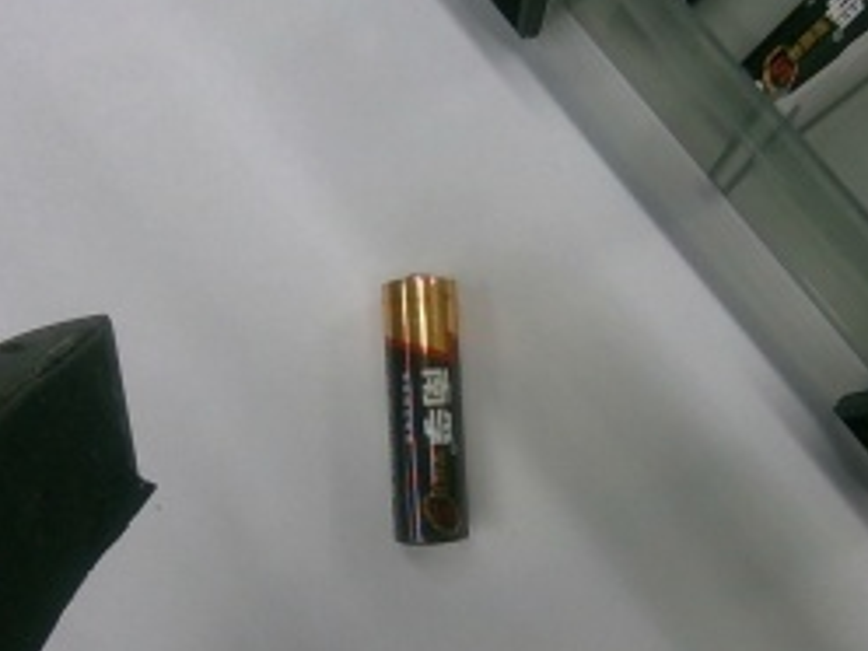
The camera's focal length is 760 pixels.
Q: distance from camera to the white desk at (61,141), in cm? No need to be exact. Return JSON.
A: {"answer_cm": 16}
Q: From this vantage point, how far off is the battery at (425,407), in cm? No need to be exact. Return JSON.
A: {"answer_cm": 14}
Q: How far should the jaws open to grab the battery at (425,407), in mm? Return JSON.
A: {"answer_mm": 13}
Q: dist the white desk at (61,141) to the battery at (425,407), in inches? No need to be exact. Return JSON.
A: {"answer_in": 4}
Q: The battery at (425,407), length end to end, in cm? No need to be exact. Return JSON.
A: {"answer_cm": 5}
